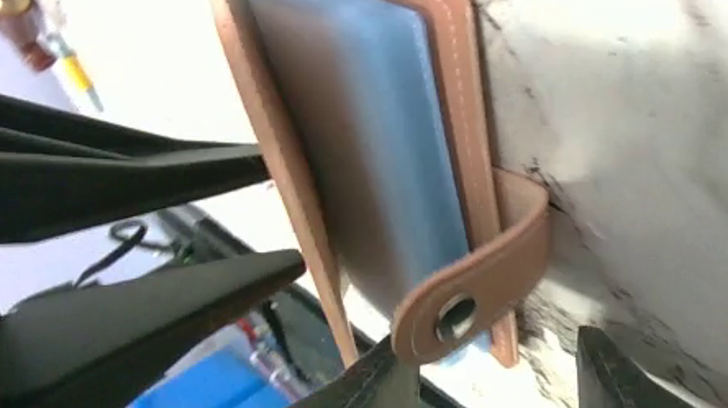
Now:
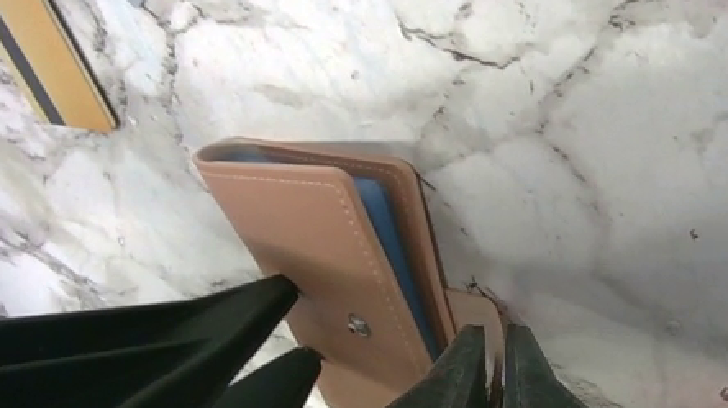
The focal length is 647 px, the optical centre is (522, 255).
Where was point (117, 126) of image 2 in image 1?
out of view
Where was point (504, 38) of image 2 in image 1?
out of view
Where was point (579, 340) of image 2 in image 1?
[658, 264]
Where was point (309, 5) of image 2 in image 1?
out of view
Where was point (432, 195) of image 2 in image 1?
[494, 37]
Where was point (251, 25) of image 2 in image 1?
out of view
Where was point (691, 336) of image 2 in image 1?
out of view
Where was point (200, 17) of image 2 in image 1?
out of view
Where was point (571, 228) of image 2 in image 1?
[672, 101]
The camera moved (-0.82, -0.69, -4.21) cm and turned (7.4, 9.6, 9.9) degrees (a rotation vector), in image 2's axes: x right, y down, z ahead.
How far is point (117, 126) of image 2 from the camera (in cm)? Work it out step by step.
Match in image 1: out of view, so can't triangulate
Estimated depth: about 23.3 cm
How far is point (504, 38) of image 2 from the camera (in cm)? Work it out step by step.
Match in image 1: out of view, so can't triangulate
Estimated depth: about 12.8 cm
